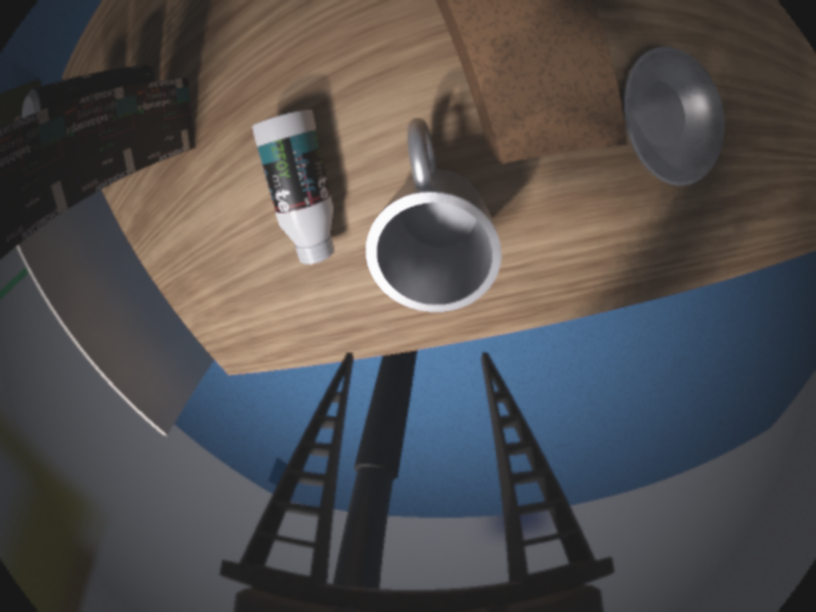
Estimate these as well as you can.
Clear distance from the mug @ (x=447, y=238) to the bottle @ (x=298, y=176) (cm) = 4.3 cm
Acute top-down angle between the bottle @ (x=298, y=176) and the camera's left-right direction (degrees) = 83 degrees
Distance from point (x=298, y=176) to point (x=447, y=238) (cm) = 11.9 cm
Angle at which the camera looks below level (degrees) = 51 degrees
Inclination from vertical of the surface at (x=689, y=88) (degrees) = 51 degrees
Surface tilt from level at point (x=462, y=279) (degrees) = 89 degrees
